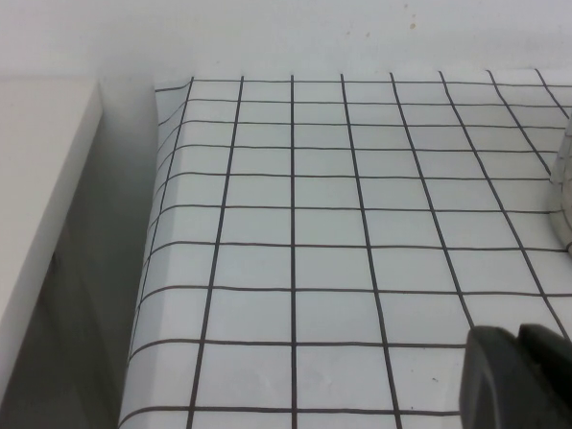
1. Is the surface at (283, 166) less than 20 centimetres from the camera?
No
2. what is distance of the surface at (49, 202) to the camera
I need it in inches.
15.4 inches, roughly.
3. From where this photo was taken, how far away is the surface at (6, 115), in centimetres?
Somewhere near 47.4 centimetres.
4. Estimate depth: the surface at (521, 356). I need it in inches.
Roughly 3.8 inches from the viewpoint.
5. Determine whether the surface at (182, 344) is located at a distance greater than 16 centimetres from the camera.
Yes
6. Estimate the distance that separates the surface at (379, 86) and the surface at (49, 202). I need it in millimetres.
Just about 302 millimetres.
